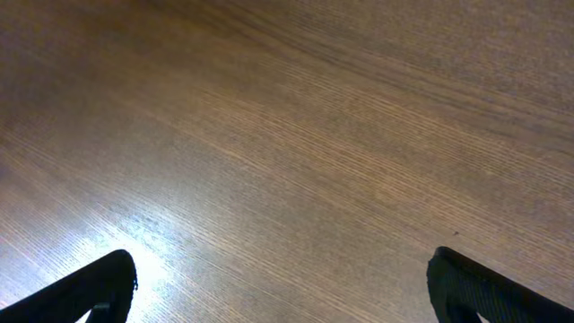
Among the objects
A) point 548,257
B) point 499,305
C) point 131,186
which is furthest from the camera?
point 131,186

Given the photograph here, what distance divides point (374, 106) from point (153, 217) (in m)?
0.220

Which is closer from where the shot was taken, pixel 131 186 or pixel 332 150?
pixel 332 150

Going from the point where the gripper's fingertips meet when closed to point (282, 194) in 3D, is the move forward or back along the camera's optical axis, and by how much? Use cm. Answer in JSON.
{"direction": "forward", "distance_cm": 15.1}

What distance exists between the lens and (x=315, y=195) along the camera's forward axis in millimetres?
240

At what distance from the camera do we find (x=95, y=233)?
0.918 ft

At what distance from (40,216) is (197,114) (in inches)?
7.84

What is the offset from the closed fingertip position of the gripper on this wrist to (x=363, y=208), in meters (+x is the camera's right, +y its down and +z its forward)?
(0.061, 0.003, 0.136)

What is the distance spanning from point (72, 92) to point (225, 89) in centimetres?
17.4

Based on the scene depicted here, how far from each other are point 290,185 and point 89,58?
254 mm

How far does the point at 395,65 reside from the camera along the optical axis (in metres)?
0.237

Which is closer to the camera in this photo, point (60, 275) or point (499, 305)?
point (499, 305)

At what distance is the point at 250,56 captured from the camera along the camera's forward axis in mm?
265

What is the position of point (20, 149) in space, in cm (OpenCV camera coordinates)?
(-28.8, -1.4, 31.0)

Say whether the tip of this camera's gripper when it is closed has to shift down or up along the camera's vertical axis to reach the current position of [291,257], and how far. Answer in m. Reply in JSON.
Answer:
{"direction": "down", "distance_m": 0.045}

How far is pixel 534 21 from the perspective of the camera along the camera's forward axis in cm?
21.9

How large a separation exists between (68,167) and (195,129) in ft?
0.479

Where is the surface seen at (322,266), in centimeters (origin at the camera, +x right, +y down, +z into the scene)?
(2.8, 8.4, 23.3)

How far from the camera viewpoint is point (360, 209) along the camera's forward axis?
0.232 metres

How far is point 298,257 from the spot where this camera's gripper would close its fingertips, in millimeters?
149

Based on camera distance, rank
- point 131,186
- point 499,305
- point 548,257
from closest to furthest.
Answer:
point 499,305 → point 548,257 → point 131,186

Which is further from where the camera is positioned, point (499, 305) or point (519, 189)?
point (519, 189)

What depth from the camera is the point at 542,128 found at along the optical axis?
211 millimetres

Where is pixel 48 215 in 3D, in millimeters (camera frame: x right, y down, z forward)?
(-244, 55, 294)

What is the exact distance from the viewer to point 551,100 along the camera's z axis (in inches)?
8.33

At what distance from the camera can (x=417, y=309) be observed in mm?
215

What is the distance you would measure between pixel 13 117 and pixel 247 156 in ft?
0.904
